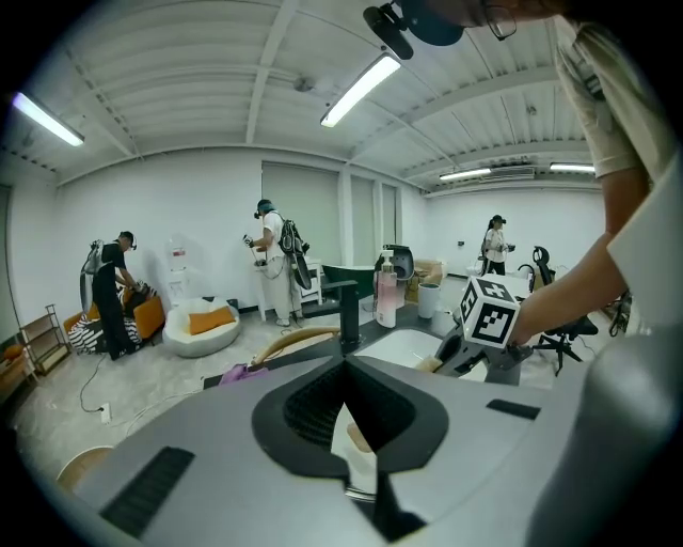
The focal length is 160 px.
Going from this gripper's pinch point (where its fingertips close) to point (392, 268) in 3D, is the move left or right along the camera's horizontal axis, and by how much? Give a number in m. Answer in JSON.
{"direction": "right", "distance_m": 0.157}

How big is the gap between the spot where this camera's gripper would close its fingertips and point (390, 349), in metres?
0.38

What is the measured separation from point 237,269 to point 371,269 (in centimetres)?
224.9

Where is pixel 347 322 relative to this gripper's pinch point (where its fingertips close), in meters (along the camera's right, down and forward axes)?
(0.009, 0.075, 0.319)

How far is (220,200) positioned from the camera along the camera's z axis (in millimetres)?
1997

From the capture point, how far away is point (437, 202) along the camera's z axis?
4353 mm

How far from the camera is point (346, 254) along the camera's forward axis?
332.9 cm

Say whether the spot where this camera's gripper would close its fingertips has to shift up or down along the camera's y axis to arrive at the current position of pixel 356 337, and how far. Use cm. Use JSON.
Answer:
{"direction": "down", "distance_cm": 12.6}

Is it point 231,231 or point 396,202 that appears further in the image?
point 396,202

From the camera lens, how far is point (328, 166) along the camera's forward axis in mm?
2834

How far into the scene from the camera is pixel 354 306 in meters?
0.43

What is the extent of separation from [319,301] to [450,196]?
477.3 centimetres

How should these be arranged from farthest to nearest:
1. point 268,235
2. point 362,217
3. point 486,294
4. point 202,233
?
point 362,217 → point 202,233 → point 268,235 → point 486,294

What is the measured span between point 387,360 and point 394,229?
424.5cm

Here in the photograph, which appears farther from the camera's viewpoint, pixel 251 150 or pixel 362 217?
pixel 362 217

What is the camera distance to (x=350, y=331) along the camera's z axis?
1.435 ft

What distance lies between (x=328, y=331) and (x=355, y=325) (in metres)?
0.29

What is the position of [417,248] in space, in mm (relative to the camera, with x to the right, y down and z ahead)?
(2347, -823, 4614)

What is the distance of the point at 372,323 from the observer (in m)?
0.55

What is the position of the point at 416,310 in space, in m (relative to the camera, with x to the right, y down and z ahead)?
(0.318, 0.147, 0.631)

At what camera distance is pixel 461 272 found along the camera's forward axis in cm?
415.5

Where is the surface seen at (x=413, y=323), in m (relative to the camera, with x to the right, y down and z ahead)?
(0.259, 0.171, 0.535)

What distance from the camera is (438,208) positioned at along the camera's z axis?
14.369 ft

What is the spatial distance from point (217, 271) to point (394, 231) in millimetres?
4078

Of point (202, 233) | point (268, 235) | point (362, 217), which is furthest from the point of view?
point (362, 217)

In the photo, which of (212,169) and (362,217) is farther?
(362,217)

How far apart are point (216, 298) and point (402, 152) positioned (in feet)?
13.73
